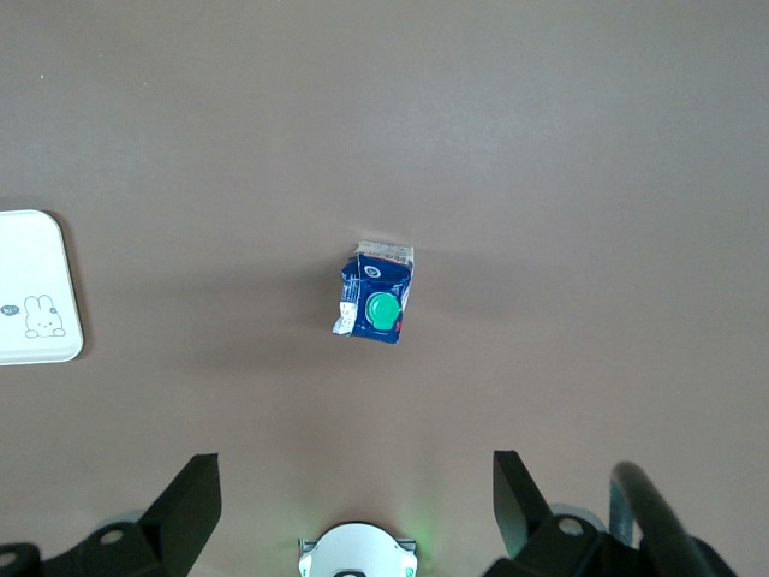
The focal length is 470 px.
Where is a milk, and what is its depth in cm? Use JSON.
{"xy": [379, 310], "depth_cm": 44.4}
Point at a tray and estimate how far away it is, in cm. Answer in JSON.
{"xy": [30, 277], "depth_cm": 65.4}
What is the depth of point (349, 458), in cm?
70.6
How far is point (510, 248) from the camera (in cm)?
63.1
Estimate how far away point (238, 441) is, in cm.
70.5
